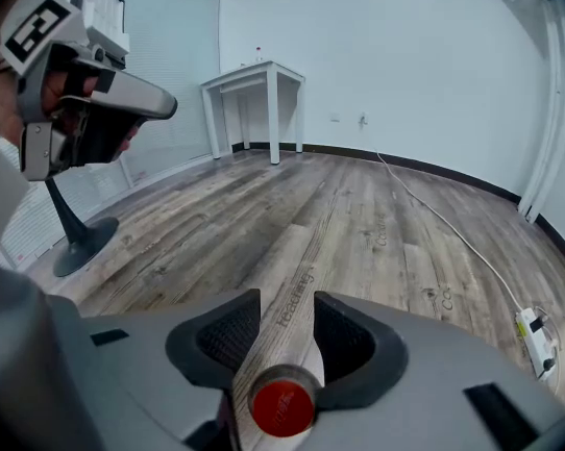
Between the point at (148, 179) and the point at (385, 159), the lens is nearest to the point at (148, 179).
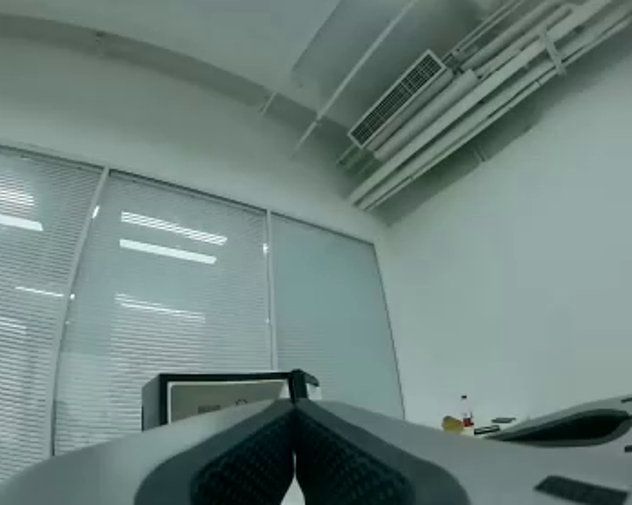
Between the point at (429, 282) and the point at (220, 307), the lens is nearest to the point at (220, 307).
